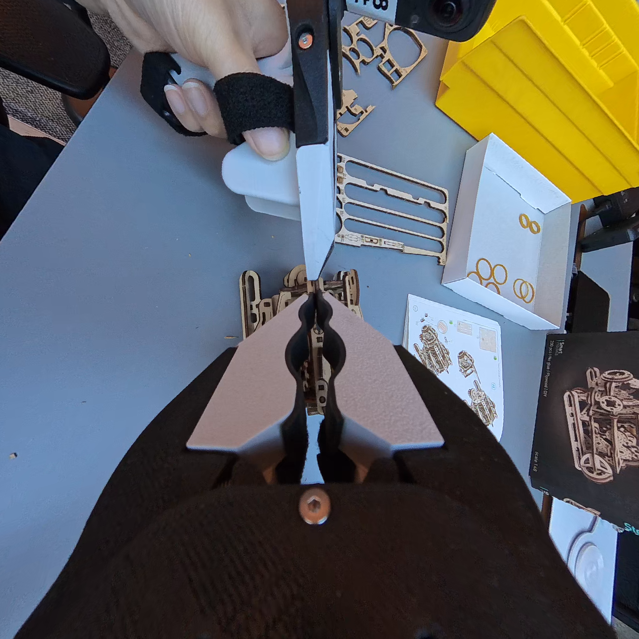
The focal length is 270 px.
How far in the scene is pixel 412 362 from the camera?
89 millimetres

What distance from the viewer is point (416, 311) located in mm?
284

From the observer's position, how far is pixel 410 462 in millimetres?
61

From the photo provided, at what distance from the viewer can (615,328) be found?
1.497 feet

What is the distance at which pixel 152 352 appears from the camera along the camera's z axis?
191mm

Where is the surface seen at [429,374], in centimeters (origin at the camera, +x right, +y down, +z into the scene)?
(3.5, 1.7, 8.4)

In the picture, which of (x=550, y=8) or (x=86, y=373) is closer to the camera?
(x=86, y=373)

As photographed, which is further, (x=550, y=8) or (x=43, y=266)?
(x=550, y=8)

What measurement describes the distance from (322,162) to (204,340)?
14.9 cm

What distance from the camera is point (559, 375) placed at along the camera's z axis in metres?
0.344

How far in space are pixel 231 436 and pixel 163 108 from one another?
193 millimetres

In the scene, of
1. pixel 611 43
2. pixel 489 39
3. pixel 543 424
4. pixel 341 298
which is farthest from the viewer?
pixel 611 43

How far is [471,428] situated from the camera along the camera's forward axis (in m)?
0.068

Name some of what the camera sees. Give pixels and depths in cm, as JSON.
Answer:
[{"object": "empty plywood fret", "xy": [390, 214], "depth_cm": 28.2}, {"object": "black kit box", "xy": [594, 415], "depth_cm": 30.0}, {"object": "leaflet", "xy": [453, 363], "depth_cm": 29.0}]

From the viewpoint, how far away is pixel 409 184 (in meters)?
0.298

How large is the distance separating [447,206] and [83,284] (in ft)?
1.136

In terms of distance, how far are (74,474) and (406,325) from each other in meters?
0.283

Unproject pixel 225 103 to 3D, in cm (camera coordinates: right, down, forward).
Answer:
(-4.3, -9.9, 12.3)
